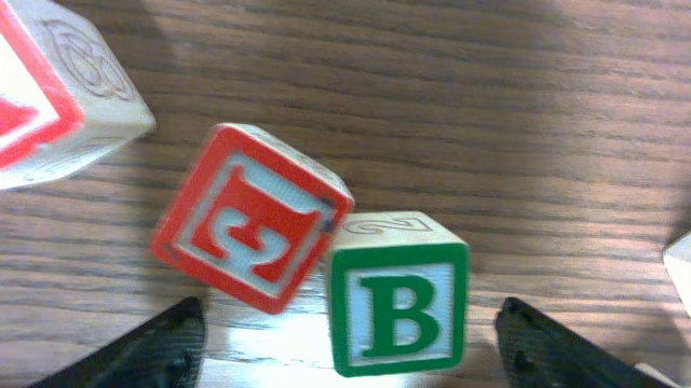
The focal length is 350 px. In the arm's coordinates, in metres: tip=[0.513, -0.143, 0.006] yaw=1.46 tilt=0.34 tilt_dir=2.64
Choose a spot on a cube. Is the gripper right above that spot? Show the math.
Cube: at (76, 112)
Going straight down, the gripper lands at: (344, 318)
Error right in the image: about -0.051 m
Error up in the image: about 0.053 m
Image right, in the arm's axes = (cos(yaw), sin(yaw)) = (cos(1.46), sin(1.46)) = (0.111, 0.994)
Image up, in the arm's axes = (-sin(yaw), cos(yaw)) = (-0.994, 0.111)
Move = error right * image right + error up * image up = -0.051 * (0.111, 0.994) + 0.053 * (-0.994, 0.111) = (-0.058, -0.045) m
New position = tip + move = (0.513, -0.143) + (-0.058, -0.045) = (0.455, -0.188) m
Distance to move = sqrt((-0.058)^2 + (-0.045)^2) = 0.073 m
Lined up (within 0.02 m)? 0.073 >= 0.02, so no
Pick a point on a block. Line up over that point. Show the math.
Block: at (262, 204)
Going straight down, the gripper lands at: (344, 318)
Error right in the image: about -0.019 m
Error up in the image: about 0.036 m
Image right, in the arm's axes = (cos(yaw), sin(yaw)) = (cos(1.46), sin(1.46)) = (0.111, 0.994)
Image up, in the arm's axes = (-sin(yaw), cos(yaw)) = (-0.994, 0.111)
Move = error right * image right + error up * image up = -0.019 * (0.111, 0.994) + 0.036 * (-0.994, 0.111) = (-0.038, -0.015) m
New position = tip + move = (0.513, -0.143) + (-0.038, -0.015) = (0.475, -0.158) m
Distance to move = sqrt((-0.038)^2 + (-0.015)^2) = 0.041 m
Lined up to begin with (within 0.02 m)? 0.041 >= 0.02, so no
